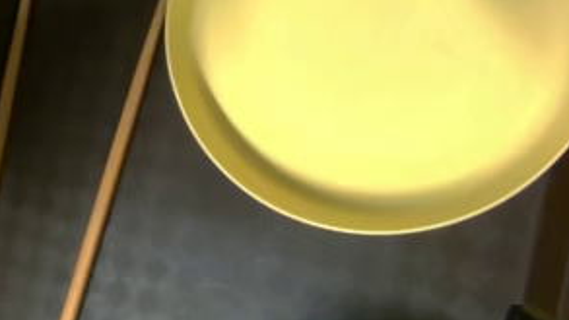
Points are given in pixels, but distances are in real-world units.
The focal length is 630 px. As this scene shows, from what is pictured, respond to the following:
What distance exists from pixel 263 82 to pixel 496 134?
104 mm

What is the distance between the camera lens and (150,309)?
31.6 centimetres

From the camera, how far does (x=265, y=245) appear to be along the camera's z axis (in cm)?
30.5

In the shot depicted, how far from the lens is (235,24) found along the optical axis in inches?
12.04

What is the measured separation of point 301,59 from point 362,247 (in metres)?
0.091

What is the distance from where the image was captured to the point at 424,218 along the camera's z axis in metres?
0.284

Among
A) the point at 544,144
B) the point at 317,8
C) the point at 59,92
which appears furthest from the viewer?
the point at 59,92

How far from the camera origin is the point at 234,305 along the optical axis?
1.009ft

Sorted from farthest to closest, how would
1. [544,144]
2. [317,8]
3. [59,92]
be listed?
1. [59,92]
2. [317,8]
3. [544,144]

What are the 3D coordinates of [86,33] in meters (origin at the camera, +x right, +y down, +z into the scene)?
(-0.106, -0.068, 0.324)

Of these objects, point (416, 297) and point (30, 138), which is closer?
point (416, 297)

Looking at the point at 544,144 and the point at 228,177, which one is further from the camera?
the point at 228,177

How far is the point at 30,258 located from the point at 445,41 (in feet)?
0.776

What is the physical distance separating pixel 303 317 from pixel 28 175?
164mm

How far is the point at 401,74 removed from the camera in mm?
291

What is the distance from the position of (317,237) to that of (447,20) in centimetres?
11.3

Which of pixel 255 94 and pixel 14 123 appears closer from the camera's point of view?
pixel 255 94

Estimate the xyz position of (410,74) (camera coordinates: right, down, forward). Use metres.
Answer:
(0.054, -0.038, 0.291)

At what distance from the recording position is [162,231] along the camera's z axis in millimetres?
315

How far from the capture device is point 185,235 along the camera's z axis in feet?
1.026

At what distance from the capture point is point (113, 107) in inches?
12.63

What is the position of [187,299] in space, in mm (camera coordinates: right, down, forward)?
(-49, 69, 312)
